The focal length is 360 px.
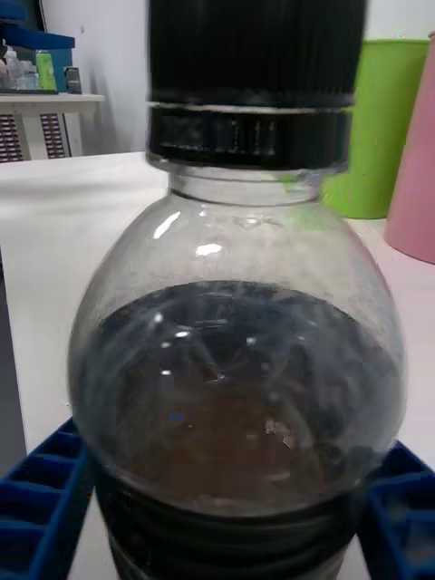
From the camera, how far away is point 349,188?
515mm

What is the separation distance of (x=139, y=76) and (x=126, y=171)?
975 millimetres

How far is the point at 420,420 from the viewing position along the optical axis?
0.691 ft

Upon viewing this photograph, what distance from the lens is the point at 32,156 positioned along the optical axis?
1.527m

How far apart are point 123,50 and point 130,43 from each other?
0.094 meters

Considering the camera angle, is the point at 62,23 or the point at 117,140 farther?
the point at 62,23

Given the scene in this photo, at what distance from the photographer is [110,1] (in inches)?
61.39

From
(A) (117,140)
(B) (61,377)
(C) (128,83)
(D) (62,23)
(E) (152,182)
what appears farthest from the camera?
(D) (62,23)

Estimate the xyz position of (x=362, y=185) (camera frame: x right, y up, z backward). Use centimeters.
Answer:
(21.2, 15.4, -50.7)

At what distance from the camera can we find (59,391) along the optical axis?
0.737 feet

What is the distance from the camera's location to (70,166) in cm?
81.8

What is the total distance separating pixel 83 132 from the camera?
2604 millimetres

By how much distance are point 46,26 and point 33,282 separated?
3399 millimetres

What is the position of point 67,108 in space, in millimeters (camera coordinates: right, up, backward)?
(-595, 751, -1434)

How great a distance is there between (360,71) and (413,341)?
0.358m

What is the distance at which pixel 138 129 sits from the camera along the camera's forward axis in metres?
1.643

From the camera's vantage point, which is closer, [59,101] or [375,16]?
[375,16]
